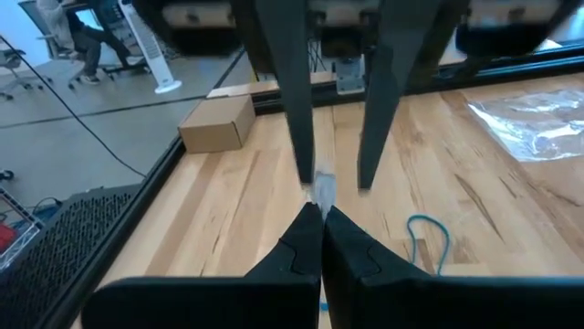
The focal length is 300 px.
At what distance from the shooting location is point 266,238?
0.338 m

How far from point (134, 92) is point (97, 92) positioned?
0.690 metres

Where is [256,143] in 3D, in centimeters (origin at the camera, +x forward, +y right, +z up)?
(50.9, -6.4, 4.1)

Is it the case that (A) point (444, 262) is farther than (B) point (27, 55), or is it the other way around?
(B) point (27, 55)

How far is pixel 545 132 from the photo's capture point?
385 mm

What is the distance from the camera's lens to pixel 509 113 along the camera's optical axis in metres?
0.432

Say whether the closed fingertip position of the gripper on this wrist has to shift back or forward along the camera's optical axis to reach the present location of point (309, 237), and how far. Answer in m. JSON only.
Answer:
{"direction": "back", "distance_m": 0.034}

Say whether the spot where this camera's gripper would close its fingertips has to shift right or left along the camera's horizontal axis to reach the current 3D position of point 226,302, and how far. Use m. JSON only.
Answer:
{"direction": "left", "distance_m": 0.018}

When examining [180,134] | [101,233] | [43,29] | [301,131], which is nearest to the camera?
[301,131]

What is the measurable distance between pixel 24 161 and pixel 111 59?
166.2 cm

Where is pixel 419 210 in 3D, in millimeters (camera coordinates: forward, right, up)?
(326, 138, -48)

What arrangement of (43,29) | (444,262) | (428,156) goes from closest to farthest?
(444,262)
(428,156)
(43,29)

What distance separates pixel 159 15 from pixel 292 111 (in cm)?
8.8

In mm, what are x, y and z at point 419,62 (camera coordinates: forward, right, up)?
(130, 55, 46)

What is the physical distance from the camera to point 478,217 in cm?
30.3

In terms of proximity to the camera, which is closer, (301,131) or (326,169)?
(301,131)

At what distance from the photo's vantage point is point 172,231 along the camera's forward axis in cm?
37.8

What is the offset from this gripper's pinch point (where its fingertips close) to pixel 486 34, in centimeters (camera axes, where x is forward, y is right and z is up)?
(2.5, 7.8, 8.0)

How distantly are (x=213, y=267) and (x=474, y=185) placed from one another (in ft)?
1.012

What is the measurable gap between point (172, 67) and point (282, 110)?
3611 millimetres

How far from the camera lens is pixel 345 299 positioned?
69 millimetres

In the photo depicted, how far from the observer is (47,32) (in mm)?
3360

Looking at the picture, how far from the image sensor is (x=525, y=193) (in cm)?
31.7

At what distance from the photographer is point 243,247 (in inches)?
13.18

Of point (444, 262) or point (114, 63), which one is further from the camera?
point (114, 63)

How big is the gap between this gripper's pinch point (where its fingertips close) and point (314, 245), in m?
0.039

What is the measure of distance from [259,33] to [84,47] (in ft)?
14.008
